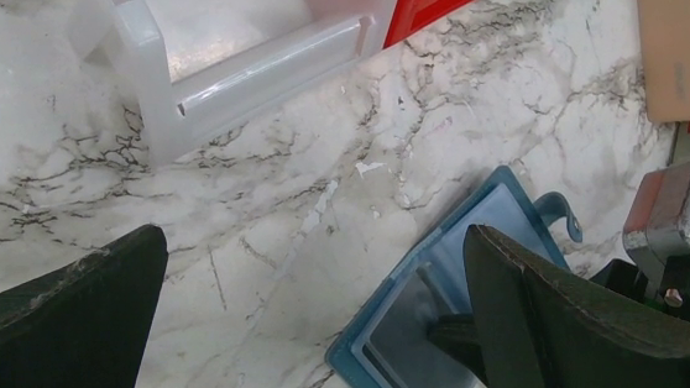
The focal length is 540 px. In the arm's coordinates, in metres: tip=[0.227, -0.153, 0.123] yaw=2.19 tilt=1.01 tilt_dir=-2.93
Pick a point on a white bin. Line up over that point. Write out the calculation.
White bin: pixel (234, 8)
Going straight down, the gripper lands at: (192, 216)
Offset right in the picture ≈ 0.017 m
Offset up in the picture ≈ 0.097 m
Picture right, in the arm's axes = (cos(yaw), sin(yaw)) = (cos(2.19), sin(2.19)) = (-0.580, 0.814)
Picture up, in the arm's axes = (-sin(yaw), cos(yaw)) = (-0.814, -0.580)
Move = offset right × picture right + offset up × picture up = 0.017 × (-0.580, 0.814) + 0.097 × (-0.814, -0.580) = (-0.089, -0.042) m
Goal = tip + move = (0.227, -0.153) + (-0.089, -0.042) = (0.138, -0.195) m
Distance to move = √((-0.089)² + (-0.042)²) = 0.098 m
Already lined up (within 0.02 m)? 0.098 ≥ 0.02, so no
